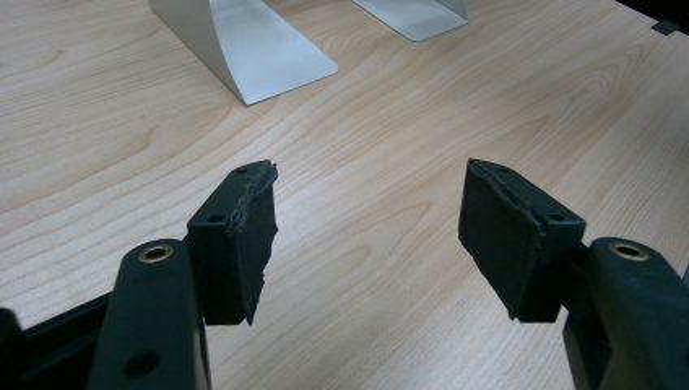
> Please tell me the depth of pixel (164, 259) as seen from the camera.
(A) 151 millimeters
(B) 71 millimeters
B
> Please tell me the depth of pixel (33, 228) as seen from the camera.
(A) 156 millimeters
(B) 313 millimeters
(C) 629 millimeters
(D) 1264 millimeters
A
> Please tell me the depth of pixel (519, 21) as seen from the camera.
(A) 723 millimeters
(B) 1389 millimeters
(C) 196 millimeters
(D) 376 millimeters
D
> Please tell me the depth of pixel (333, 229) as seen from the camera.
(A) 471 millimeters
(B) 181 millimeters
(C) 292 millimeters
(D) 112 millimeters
B
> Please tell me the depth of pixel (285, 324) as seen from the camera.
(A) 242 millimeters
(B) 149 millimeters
B
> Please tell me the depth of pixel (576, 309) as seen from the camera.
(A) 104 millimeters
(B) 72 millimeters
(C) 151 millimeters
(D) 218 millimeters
B
